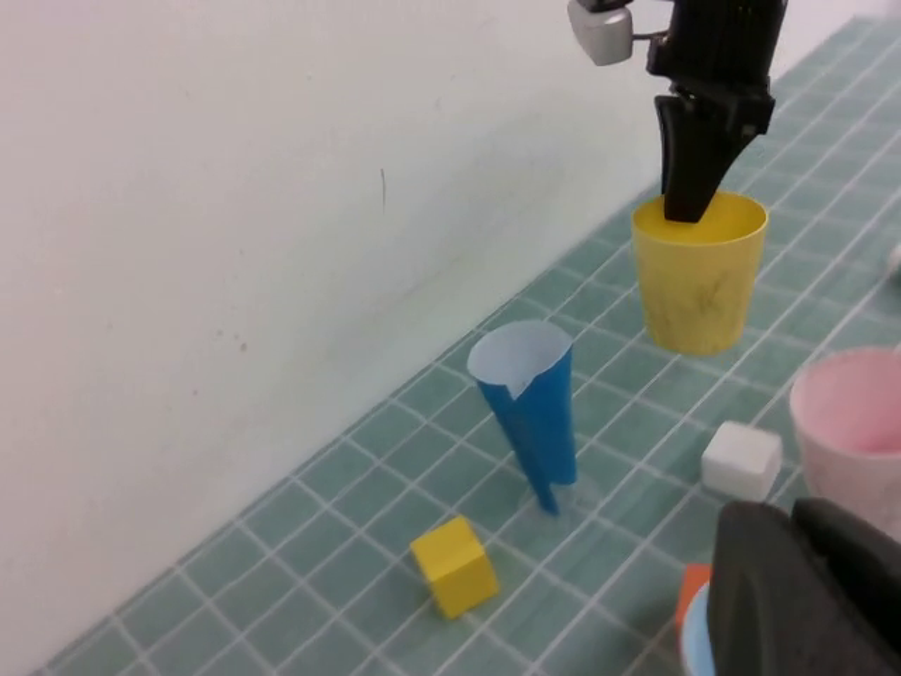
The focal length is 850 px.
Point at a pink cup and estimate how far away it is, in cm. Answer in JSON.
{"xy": [846, 395], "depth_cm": 49.4}
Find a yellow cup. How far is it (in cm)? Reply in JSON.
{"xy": [696, 266], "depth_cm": 57.0}
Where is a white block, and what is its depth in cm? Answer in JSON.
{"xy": [742, 457], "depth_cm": 52.1}
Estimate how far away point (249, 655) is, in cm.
54.1
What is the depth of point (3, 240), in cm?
48.4
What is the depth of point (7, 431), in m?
0.519
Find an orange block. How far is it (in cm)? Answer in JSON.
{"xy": [693, 573], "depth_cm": 44.1}
